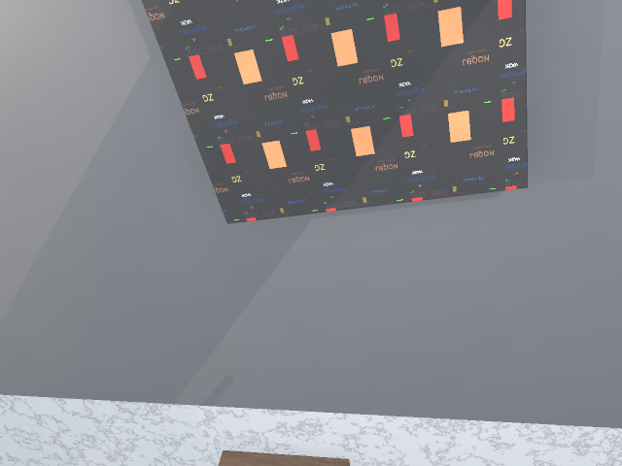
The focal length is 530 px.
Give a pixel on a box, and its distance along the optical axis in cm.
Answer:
(349, 99), 29.1 cm

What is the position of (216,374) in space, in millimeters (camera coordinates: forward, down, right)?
(483, 128, -86)

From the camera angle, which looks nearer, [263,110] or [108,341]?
[263,110]

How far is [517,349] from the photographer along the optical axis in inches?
16.21

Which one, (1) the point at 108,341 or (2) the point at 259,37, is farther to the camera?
(1) the point at 108,341

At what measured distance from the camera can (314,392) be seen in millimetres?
477

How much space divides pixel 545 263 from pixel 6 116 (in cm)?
37.7

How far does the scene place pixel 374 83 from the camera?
0.283 metres

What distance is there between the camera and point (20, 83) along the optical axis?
1.120 ft

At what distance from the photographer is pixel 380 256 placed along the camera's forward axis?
1.244ft

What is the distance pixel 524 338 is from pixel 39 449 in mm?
2126

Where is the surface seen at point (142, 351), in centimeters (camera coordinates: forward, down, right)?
(48.0, 10.7, -15.2)

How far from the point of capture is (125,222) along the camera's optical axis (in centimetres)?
39.5

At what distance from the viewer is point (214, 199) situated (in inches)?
14.62

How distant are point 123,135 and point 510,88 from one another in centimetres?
24.0

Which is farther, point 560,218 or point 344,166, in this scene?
point 560,218

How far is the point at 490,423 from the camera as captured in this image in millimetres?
1540

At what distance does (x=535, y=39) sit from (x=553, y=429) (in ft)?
4.960
